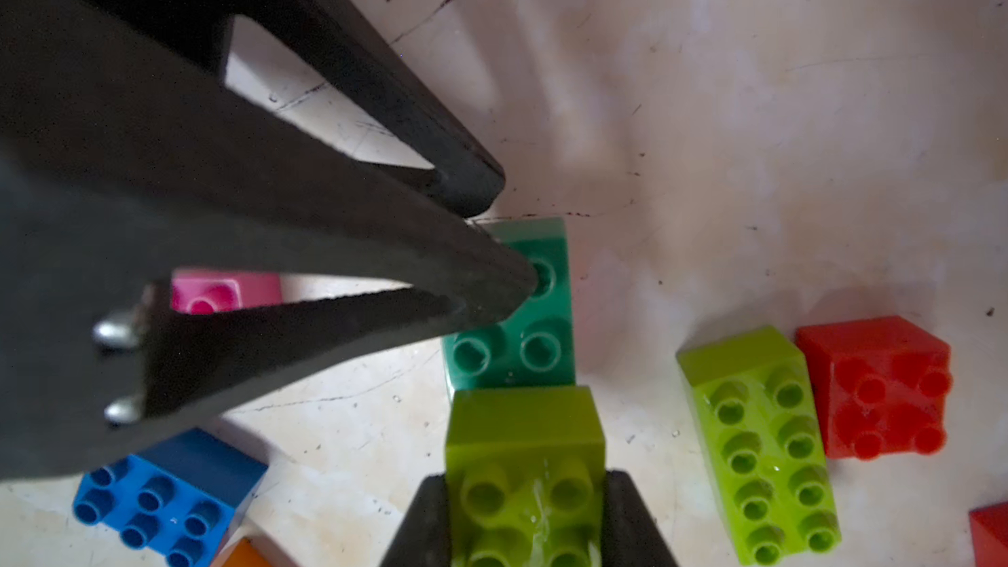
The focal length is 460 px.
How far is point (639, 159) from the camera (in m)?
0.134
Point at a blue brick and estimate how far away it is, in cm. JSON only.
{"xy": [174, 492], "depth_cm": 14.9}
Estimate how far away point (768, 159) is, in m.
0.133
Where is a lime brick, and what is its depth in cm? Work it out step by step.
Position in the image: (749, 385)
Edges: (734, 337), (795, 552)
Size in pixels = √((795 − 734)² + (552 − 337)²) = 223 px
Real size ≈ 6.5 cm
Depth = focal length × real size / size in pixels = 460 × 6.5 / 223 = 13.4 cm
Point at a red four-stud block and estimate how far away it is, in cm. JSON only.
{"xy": [880, 376], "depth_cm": 12.5}
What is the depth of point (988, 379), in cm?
14.7
